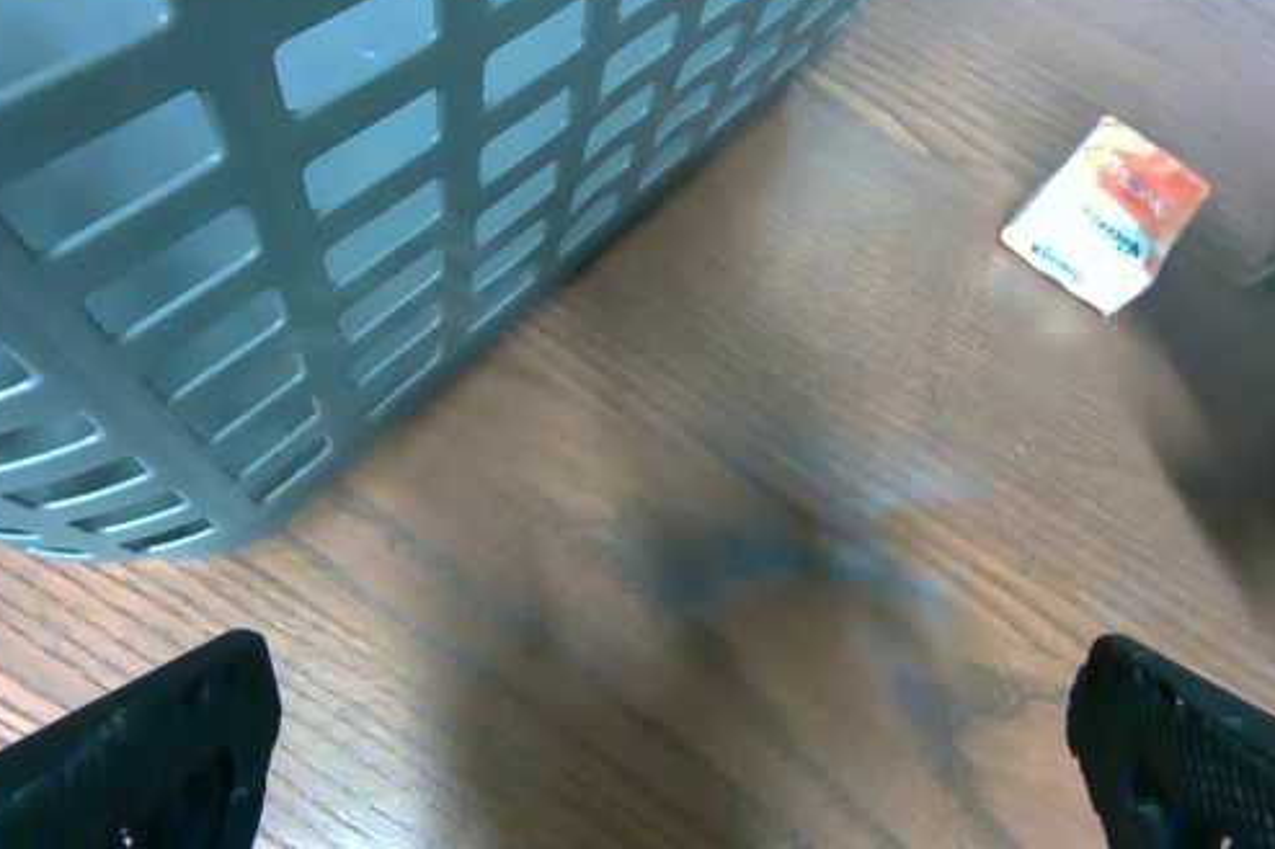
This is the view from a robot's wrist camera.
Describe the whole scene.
A slatted plastic basket fills the upper left of the view, resting on a wood-grain surface. A small printed packet lies by itself toward the upper right, with a dark shadow near it. Two dark gripper fingertips reach in from the lower left and lower right corners, with nothing held between them.
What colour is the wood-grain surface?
The wood-grain surface is brown.
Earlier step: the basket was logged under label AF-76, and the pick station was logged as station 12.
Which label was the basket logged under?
The basket was logged under label AF-76.
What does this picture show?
It shows a close view of a wooden surface with a plastic basket and a small printed packet on it, seen between two dark gripper fingers.
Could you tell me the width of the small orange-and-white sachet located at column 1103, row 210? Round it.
Looks like 0.05 m.
